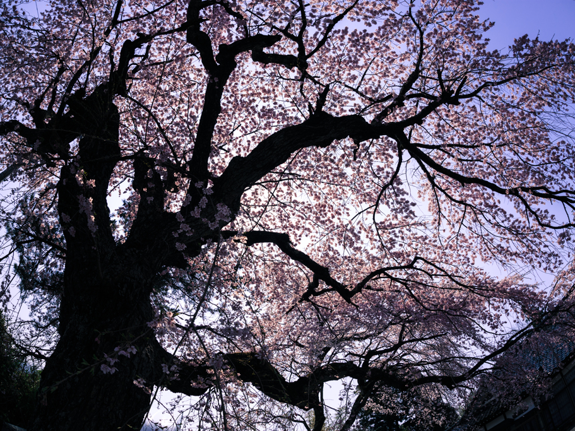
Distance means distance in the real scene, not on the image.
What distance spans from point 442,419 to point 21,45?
17492 mm

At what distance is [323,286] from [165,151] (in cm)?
603

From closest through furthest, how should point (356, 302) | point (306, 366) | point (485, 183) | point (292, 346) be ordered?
point (485, 183) → point (306, 366) → point (292, 346) → point (356, 302)

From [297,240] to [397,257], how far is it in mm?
2598

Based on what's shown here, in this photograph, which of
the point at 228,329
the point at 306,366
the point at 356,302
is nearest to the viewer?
the point at 228,329

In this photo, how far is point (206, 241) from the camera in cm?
556

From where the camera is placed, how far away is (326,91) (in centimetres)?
567

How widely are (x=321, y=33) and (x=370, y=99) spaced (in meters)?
1.93

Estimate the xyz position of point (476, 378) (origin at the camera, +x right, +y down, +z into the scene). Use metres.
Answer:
(5.59, 4.82, 11.69)

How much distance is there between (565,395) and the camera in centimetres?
1174

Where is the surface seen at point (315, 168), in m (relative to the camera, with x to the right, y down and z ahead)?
(0.67, -1.10, 9.27)

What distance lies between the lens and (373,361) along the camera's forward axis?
10717mm

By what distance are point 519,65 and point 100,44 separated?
6.81 metres

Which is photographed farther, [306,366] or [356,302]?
[356,302]

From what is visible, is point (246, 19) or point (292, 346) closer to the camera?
point (246, 19)

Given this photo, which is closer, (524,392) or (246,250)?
(246,250)

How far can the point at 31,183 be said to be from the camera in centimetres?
493

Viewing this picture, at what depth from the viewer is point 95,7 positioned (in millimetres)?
6763

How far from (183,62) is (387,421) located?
16893mm

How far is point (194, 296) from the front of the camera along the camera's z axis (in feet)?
28.9

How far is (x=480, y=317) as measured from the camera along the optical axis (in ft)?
36.7

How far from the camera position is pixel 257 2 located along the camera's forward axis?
6862mm

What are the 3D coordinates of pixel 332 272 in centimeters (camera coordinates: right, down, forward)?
(117, 148, 1028)
